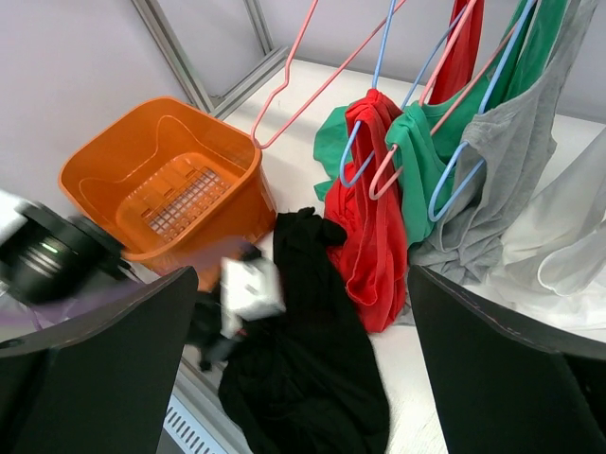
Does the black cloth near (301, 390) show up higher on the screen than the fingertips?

no

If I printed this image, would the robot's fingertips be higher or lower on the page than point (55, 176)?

lower

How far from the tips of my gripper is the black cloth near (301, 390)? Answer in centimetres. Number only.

38.8

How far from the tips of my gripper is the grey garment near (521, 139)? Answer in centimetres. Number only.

31.5

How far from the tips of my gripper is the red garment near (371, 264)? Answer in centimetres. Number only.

32.8

